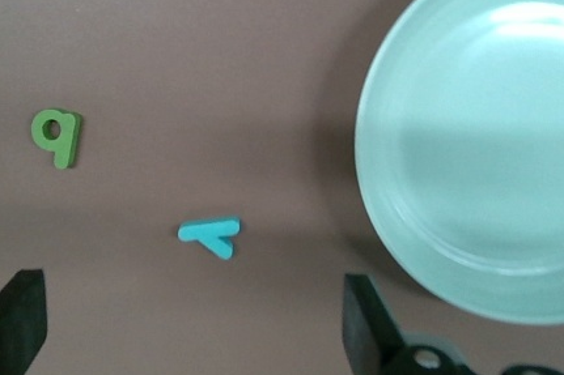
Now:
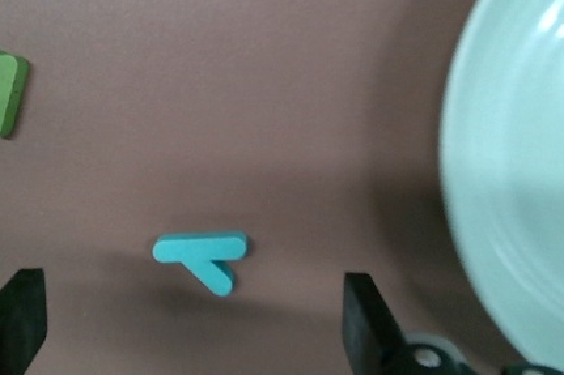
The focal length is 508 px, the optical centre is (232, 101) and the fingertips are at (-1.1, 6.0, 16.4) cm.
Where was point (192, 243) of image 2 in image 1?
[203, 227]
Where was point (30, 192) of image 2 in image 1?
[90, 203]
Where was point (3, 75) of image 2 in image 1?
[65, 127]
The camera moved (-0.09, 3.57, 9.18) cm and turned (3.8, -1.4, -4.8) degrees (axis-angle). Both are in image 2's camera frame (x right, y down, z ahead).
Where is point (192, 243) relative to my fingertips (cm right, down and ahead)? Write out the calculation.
Same point in image 1: (203, 227)
Lens distortion: small
Without the rotation = (203, 227) rotated by (-3.8, 1.4, 4.8) degrees = (203, 261)
Parallax in y = 261 - 243 = 18 px
Pixels from centre = 261 - 101 = 160 px
Depth = (focal length * move down - pixels from centre * move ahead) / parallax = (508 * 3.57 - 160 * 9.18) / 18 = (1813.56 - 1468.8) / 18 = 344.76 / 18 = 19.2 cm
Right of the camera = (x - centre x) * depth / focal length = (192 - 232) * 19.2 / 508 = -1.5 cm
Down from the camera = (y - centre y) * depth / focal length = (243 - 101) * 19.2 / 508 = 5.4 cm
Offset = (right, down, depth) - fingertips = (-1.5, 5.4, 19.2) - (-1.1, 6.0, 16.4) = (-0.4, -0.6, 2.8) cm
Between the fingers? no
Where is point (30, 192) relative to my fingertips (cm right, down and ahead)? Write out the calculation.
Same point in image 1: (90, 203)
Lens distortion: small
Without the rotation = (90, 203) rotated by (-3.8, 1.4, 4.8) degrees = (92, 226)
Parallax in x = 92 - 30 = 62 px
Pixels from centre = 92 - 232 = -140 px
Depth = (focal length * move right - pixels from centre * move ahead) / parallax = (508 * (-0.09) - (-140) * 9.18) / 62 = (-45.72 - (-1285.2)) / 62 = 1239.48 / 62 = 20.0 cm
Right of the camera = (x - centre x) * depth / focal length = (30 - 232) * 20.0 / 508 = -8.0 cm
Down from the camera = (y - centre y) * depth / focal length = (192 - 101) * 20.0 / 508 = 3.6 cm
Offset = (right, down, depth) - fingertips = (-8.0, 3.6, 20.0) - (-1.1, 6.0, 16.4) = (-6.9, -2.4, 3.6) cm
Between the fingers? no
